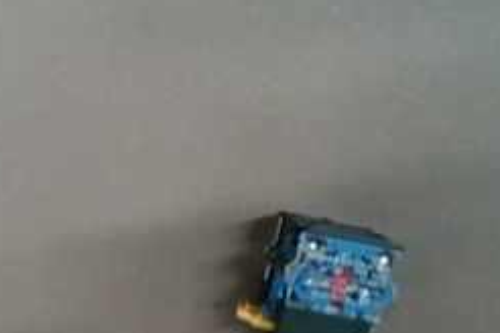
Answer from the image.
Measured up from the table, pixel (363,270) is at 27 millimetres.
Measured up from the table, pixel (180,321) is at 0 millimetres.
